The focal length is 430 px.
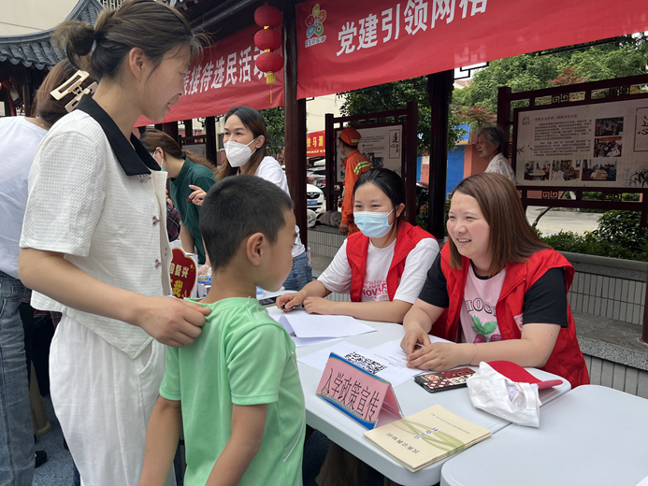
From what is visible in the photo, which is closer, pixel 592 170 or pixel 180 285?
pixel 180 285

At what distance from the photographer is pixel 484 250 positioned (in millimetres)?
1707

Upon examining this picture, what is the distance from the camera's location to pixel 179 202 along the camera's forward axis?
10.00 ft

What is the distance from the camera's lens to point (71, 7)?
51.5 feet

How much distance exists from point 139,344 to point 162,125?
25.8 ft

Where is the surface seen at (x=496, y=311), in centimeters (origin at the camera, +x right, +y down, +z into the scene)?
(69, 27, 172)

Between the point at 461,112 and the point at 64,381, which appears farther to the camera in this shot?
the point at 461,112

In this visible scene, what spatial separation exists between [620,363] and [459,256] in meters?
1.34

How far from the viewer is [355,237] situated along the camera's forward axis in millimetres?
2433

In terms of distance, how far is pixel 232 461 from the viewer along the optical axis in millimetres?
805

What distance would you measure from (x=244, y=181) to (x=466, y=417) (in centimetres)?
84

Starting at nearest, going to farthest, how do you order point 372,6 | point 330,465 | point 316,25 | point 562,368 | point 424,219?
point 562,368
point 330,465
point 372,6
point 316,25
point 424,219

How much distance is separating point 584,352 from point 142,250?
8.31ft

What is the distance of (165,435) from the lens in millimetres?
970

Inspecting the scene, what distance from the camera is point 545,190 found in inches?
174

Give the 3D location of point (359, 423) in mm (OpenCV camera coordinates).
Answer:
(91, 465, 1116)

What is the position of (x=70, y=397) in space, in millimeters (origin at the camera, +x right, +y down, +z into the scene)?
(-602, 368, 1034)

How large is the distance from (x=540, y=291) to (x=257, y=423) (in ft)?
3.98

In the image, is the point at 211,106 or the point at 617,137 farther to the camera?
the point at 211,106

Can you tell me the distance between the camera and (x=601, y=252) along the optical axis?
469 centimetres

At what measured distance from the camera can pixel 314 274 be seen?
515 centimetres

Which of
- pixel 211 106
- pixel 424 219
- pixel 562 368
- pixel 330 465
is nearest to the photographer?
pixel 562 368

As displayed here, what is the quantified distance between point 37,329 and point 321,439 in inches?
81.8
